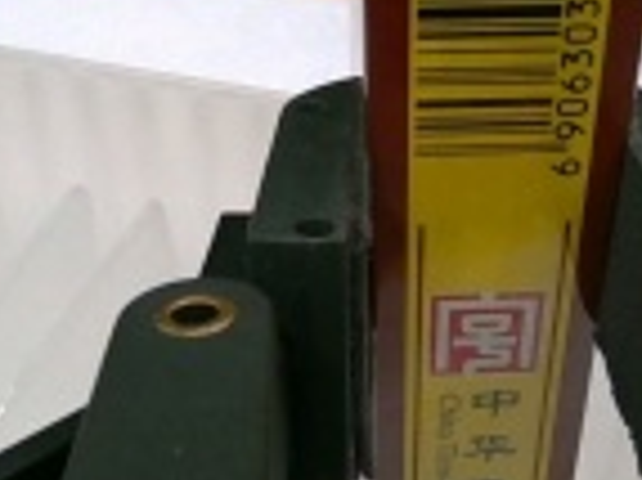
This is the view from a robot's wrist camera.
> What's the distance from my viewpoint to the point at <204, 231>, in millimetres? No need to be exact.
227 millimeters
> How far is the point at <558, 311> from the barcode at <509, 15>, in millimetres? No need to be exact.
30 millimeters
> distance from camera to the barcode at <509, 15>, in millimetres? No need to be exact.
76 millimeters
> Estimate how far from the lens the point at <527, 208> is. (in millimetres) No need to be exact.
86 millimeters
> Distance of the point at <437, 69> from the lens, in millimetres? No need to be exact.
79 millimeters
> If I'm looking through this camera, how far away is the point at <558, 311>, in millimetres? No need to be exact.
92 millimeters
> Distance from the point at <383, 397> to the point at <204, 231>, in millimetres? No need to be exact.
134 millimeters
